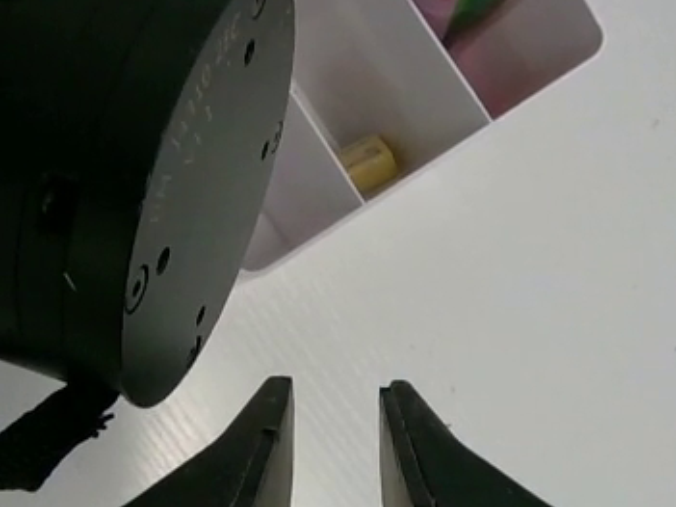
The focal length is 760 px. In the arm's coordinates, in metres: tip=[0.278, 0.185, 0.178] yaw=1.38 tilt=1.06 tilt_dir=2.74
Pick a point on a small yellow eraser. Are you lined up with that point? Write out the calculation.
Small yellow eraser: at (370, 168)
Going straight down, the gripper lands at: (181, 403)
Gap right in the picture ≈ 0.068 m
Gap up in the picture ≈ 0.098 m
Picture right, in the arm's axes = (cos(yaw), sin(yaw)) = (cos(1.38), sin(1.38)) = (0.190, 0.982)
Picture up, in the arm's axes = (-sin(yaw), cos(yaw)) = (-0.982, 0.190)
Move = gap right * picture right + gap up * picture up = 0.068 * (0.190, 0.982) + 0.098 * (-0.982, 0.190) = (-0.083, 0.085) m
Goal = tip + move = (0.278, 0.185) + (-0.083, 0.085) = (0.195, 0.270) m
Distance to move = sqrt((-0.083)^2 + 0.085^2) = 0.119 m
Lined up (within 0.02 m)? 0.119 >= 0.02, so no
